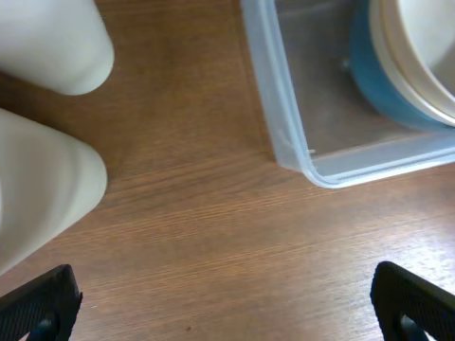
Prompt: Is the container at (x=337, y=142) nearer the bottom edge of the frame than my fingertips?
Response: No

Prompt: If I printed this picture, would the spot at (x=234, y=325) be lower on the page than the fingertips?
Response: Yes

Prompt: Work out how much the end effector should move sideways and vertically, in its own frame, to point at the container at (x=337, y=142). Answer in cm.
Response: Right: 10.3 cm, down: 3.0 cm

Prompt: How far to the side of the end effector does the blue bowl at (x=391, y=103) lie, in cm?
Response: Right: 12.6 cm

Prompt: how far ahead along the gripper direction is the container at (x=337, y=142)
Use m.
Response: About 0.198 m

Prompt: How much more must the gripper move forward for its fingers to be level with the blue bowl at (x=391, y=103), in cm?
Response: About 16.4 cm

